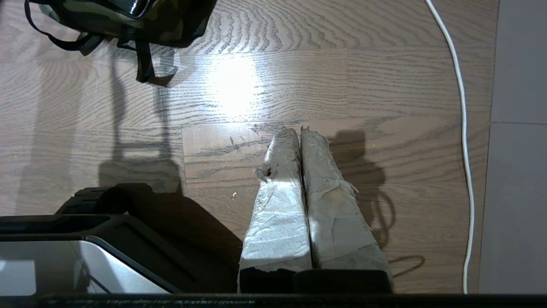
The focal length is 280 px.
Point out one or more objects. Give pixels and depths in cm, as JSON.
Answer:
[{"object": "bag", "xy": [162, 21], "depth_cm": 42.1}]

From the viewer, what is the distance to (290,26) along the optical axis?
504 millimetres

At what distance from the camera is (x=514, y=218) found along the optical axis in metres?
0.48

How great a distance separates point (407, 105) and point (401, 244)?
281 mm

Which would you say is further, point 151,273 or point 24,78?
point 24,78

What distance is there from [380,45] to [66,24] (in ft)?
1.78

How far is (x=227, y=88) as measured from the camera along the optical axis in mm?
525

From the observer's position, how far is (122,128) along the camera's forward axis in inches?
21.34

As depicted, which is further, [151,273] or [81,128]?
[81,128]

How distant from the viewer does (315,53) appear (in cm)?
51.0

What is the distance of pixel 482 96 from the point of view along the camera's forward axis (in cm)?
51.3

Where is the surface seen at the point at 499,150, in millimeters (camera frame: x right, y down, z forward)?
(415, -11, 506)

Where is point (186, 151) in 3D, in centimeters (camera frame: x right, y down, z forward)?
(-17.6, -1.1, 54.5)

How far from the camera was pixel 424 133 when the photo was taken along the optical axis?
52.6 cm

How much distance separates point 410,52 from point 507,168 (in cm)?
26.9

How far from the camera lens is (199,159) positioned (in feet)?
1.79

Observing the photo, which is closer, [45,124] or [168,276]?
[168,276]

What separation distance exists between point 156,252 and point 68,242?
3.85 inches
